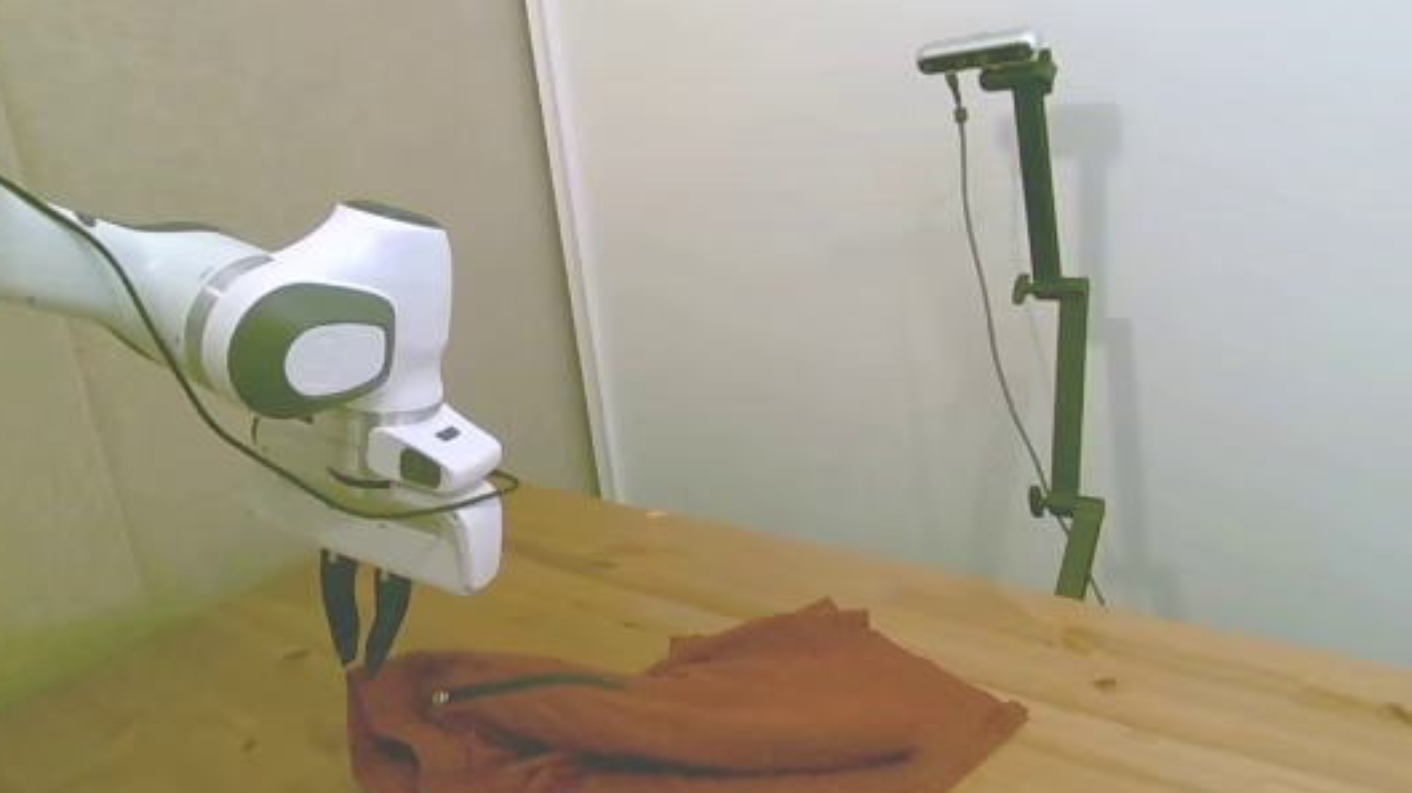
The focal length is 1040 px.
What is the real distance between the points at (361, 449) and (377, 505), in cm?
5.8
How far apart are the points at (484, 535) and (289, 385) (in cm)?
17.5
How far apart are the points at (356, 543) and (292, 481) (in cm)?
6.8
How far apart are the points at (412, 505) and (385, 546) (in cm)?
3.9
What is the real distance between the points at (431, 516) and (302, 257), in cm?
20.0
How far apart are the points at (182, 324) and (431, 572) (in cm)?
23.5
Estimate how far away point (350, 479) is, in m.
0.72
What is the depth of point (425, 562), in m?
0.72
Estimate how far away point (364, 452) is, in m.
0.70
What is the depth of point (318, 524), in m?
0.76
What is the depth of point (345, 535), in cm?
74.9
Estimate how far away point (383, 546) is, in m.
0.74
